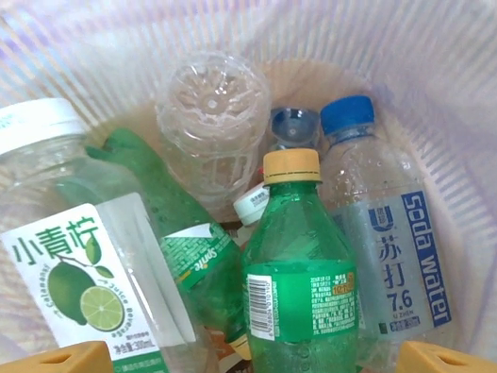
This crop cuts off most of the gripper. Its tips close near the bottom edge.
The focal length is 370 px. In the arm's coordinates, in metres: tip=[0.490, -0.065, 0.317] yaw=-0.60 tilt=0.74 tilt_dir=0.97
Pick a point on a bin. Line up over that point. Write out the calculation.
Bin: at (488, 85)
Where the gripper would land: (254, 343)
Gap right in the picture ≈ 0.097 m
Gap up in the picture ≈ 0.104 m
Picture right, in the arm's axes = (cos(yaw), sin(yaw)) = (cos(-0.60), sin(-0.60)) = (0.825, -0.565)
Picture up, in the arm's axes = (-sin(yaw), cos(yaw)) = (0.565, 0.825)
Move = gap right × picture right + gap up × picture up = 0.097 × (0.825, -0.565) + 0.104 × (0.565, 0.825) = (0.139, 0.031) m
Goal = tip + move = (0.490, -0.065) + (0.139, 0.031) = (0.629, -0.034) m
Length of the move = √(0.139² + 0.031²) = 0.142 m
Already lined up (within 0.02 m)? 0.142 ≥ 0.02, so no
